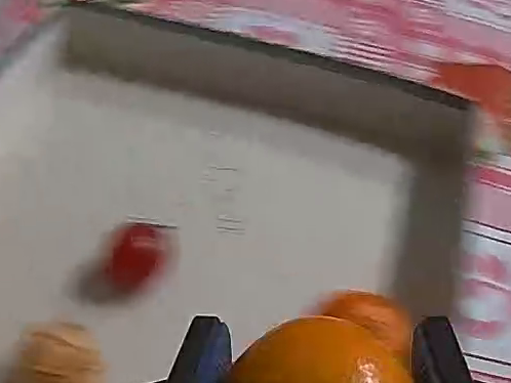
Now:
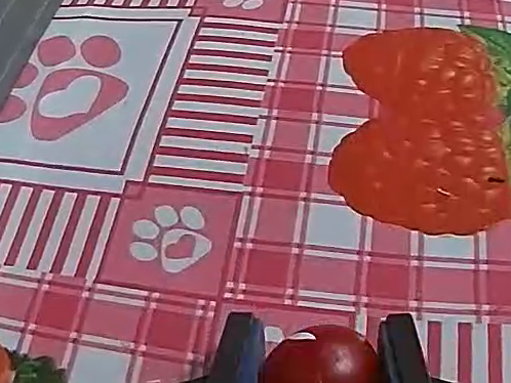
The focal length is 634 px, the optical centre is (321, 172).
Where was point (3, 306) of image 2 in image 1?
out of view
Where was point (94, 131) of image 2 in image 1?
out of view
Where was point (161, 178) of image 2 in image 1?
out of view
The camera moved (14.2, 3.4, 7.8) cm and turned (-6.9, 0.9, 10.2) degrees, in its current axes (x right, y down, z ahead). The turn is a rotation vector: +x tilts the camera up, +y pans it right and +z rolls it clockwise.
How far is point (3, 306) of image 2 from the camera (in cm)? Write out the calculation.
Match in image 1: out of view, so can't triangulate
Depth by eye ≈ 13.2 cm
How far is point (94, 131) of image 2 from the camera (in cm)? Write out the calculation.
Match in image 1: out of view, so can't triangulate
Depth by eye ≈ 16.5 cm
